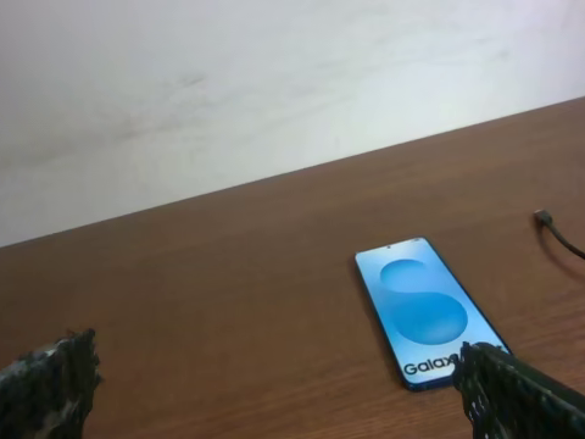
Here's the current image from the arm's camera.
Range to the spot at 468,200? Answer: 45 cm
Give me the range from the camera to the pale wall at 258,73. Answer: 56 cm
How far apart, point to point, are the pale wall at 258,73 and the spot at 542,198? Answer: 39 cm
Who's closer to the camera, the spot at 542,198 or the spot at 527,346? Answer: the spot at 527,346
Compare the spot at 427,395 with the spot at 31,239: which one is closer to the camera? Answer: the spot at 427,395
